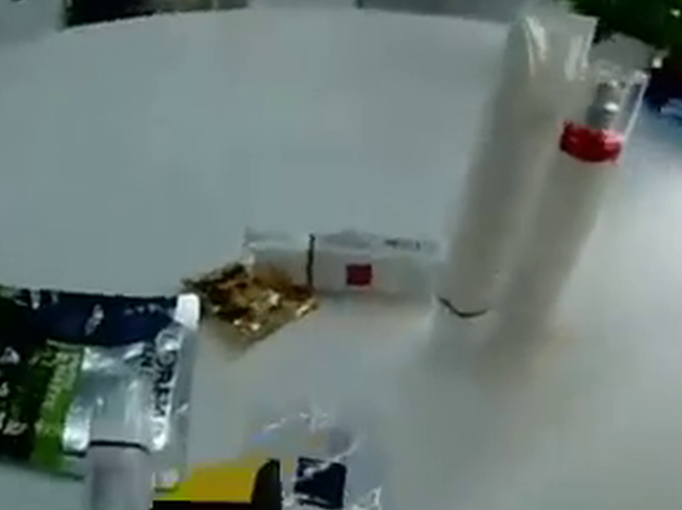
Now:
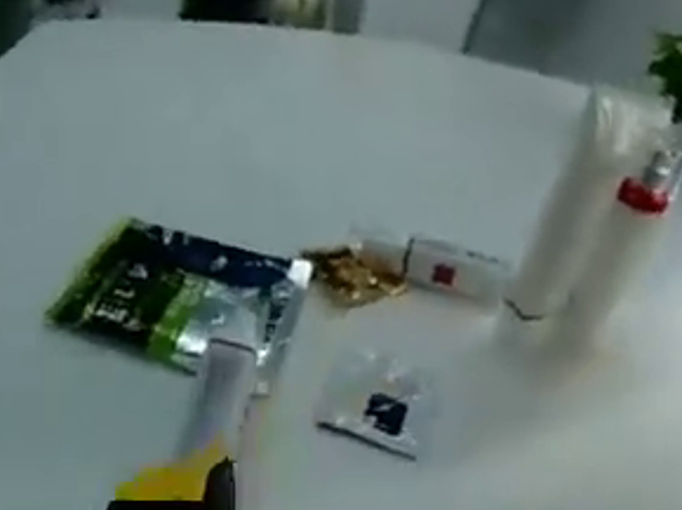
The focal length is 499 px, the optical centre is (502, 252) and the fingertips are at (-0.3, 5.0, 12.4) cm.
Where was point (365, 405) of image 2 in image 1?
[293, 476]
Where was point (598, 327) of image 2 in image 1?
[552, 305]
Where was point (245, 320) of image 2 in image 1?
[131, 394]
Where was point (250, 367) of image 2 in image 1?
[141, 465]
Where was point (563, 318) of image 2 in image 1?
[510, 305]
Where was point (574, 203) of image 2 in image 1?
[508, 161]
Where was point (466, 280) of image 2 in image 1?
[387, 277]
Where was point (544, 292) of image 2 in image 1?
[485, 279]
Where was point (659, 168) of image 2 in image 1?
[607, 103]
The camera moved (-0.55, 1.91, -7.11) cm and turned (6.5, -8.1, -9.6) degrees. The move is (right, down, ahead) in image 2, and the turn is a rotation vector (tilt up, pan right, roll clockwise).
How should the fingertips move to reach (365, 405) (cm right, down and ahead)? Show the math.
In image 1: (293, 476)
Lens distortion: too large to triangulate
Estimated depth ≈ 25.9 cm
Right of the camera ≈ -7.6 cm
Down from the camera ≈ 8.5 cm
From the fingertips = (right, down, depth) - fingertips = (-7.6, 8.5, 25.9) - (-0.3, 5.0, 12.4) = (-7.3, 3.5, 13.5) cm
Between the fingers? no
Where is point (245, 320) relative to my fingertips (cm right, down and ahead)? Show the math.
In image 1: (131, 394)
Lens distortion: too large to triangulate
Estimated depth ≈ 26.7 cm
Right of the camera ≈ -15.3 cm
Down from the camera ≈ 4.1 cm
From the fingertips = (right, down, depth) - fingertips = (-15.3, 4.1, 26.7) - (-0.3, 5.0, 12.4) = (-15.0, -0.9, 14.3) cm
Between the fingers? no
